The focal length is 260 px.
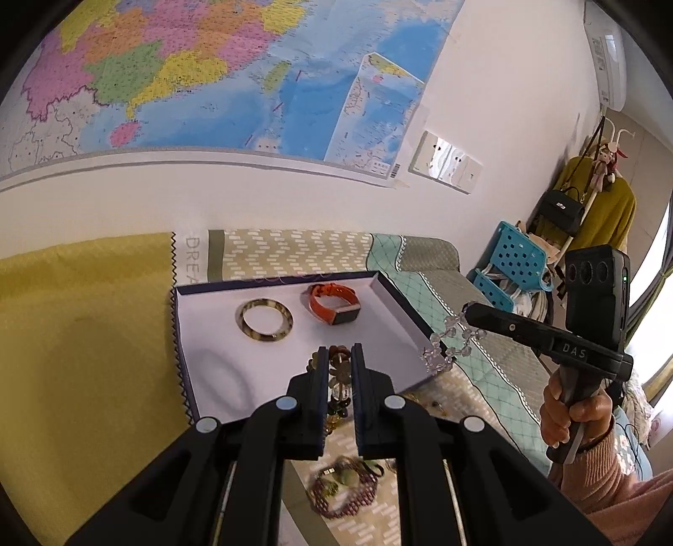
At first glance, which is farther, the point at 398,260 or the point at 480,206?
the point at 480,206

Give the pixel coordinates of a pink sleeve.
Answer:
(606, 486)

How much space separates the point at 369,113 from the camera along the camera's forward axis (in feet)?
1.047

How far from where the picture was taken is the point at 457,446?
0.200 feet

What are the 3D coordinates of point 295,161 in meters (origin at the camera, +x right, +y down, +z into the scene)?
(-0.059, -0.179, 0.324)

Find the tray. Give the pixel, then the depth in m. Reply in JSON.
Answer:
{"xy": [404, 309], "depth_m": 0.370}

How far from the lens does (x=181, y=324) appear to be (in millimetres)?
240

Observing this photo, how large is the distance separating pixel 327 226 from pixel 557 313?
150.9 cm

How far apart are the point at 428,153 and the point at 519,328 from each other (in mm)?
393

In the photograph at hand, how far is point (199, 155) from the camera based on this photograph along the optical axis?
0.820 feet

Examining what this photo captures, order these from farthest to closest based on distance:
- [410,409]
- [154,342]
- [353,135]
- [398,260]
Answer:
1. [398,260]
2. [353,135]
3. [154,342]
4. [410,409]

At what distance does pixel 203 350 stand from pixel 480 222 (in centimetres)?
81.1

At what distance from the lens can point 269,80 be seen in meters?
0.224

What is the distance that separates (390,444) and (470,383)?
322 mm

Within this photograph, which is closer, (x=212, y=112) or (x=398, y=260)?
(x=212, y=112)

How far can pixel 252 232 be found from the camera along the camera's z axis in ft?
1.141

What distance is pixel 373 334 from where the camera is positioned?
1.105 feet

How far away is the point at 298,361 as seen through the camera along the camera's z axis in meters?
0.264

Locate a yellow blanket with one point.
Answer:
[84,336]

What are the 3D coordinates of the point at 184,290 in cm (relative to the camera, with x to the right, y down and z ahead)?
(-16.9, 0.1, 25.0)

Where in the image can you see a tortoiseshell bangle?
[265,319]
